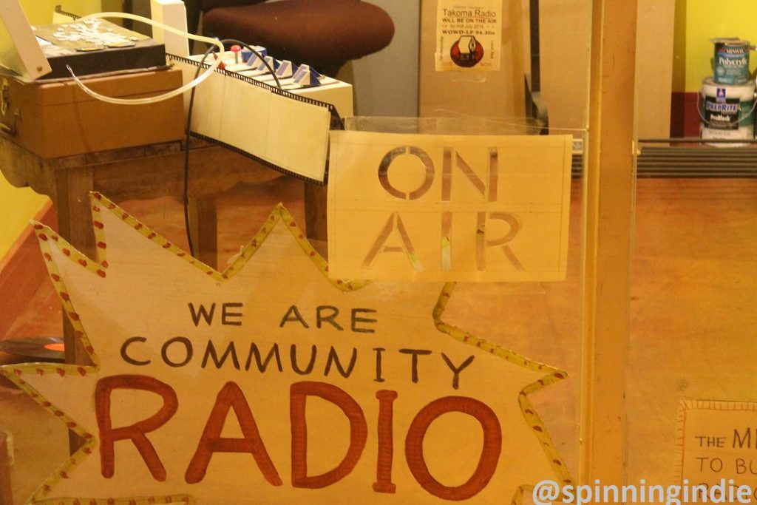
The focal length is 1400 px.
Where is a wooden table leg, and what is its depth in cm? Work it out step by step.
Location: (80, 241)
Edge pixels: (73, 168), (75, 449)
Span in pixels = sqrt((75 - 73)^2 + (449 - 168)^2) = 281 px
True span ≈ 55.5 cm
Depth = focal length * true span / span in pixels = 1400 * 55.5 / 281 = 276.5 cm
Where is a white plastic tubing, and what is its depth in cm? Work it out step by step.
Location: (157, 97)
Edge pixels: (69, 69), (223, 50)
Span in pixels = sqrt((223 - 69)^2 + (69 - 50)^2) = 155 px
True span ≈ 31.3 cm
Depth = focal length * true span / span in pixels = 1400 * 31.3 / 155 = 282.7 cm
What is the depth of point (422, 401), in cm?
254.4
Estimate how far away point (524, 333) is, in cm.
339.1
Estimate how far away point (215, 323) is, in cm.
257.5
